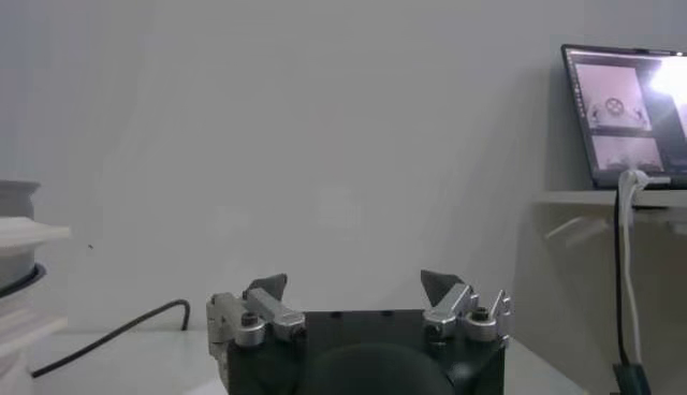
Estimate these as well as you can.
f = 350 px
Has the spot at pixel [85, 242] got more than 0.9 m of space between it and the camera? No
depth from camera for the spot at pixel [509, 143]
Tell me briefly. 0.577 m.
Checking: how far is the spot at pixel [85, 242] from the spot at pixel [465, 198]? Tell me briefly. Roughly 0.588 m.
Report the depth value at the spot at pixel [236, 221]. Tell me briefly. Approximately 0.540 m.
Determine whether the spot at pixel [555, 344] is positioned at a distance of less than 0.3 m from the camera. No
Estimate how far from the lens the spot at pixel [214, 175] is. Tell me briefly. 0.533 m.
